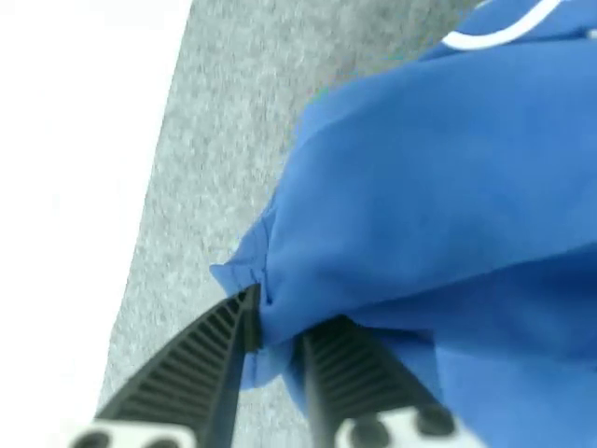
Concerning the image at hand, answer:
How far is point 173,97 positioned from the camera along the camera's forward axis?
326mm

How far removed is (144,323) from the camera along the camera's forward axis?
363 millimetres

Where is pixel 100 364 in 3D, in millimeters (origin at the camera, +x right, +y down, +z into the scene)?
(-183, 129, 392)

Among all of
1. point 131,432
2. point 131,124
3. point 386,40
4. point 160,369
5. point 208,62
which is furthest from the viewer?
point 131,124

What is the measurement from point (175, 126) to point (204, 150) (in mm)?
36

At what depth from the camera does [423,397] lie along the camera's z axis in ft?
0.274

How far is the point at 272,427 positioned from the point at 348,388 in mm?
232

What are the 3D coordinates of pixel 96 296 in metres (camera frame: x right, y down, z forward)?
(-0.180, 0.064, 0.378)

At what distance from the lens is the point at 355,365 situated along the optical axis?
9.7 centimetres

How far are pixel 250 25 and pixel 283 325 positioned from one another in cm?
23.0

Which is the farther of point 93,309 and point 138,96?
point 93,309

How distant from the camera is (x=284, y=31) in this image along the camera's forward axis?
10.64 inches

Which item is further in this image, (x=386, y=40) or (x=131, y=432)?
(x=386, y=40)

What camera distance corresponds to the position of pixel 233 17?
0.955ft

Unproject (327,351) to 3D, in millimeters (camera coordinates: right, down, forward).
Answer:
(8, 31, 104)

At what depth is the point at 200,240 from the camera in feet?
1.056

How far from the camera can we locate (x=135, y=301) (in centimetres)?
36.7

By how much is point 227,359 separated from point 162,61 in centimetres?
28.4

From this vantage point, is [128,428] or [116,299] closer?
[128,428]

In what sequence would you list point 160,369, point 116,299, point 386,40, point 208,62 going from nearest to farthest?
point 160,369, point 386,40, point 208,62, point 116,299

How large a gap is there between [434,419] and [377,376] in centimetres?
1.8

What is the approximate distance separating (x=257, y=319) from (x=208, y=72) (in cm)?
23.6

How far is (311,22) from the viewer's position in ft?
0.852
